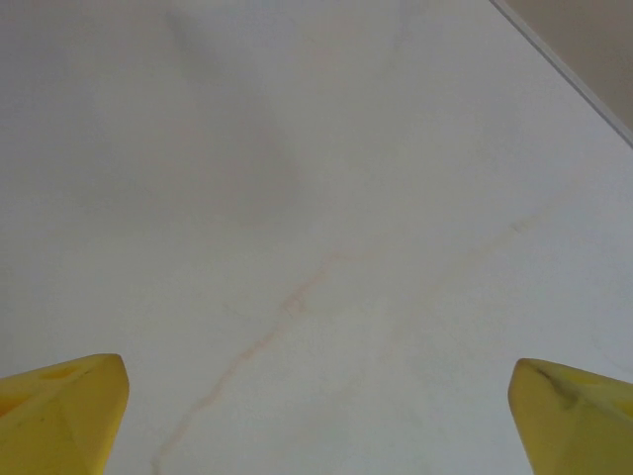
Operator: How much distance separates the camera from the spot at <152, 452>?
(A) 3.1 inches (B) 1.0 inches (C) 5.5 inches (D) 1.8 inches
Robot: C
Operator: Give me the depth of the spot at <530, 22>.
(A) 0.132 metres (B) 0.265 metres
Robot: B
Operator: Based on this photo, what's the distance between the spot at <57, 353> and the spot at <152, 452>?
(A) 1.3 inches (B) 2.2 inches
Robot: B
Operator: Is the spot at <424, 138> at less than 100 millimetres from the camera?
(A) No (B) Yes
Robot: A
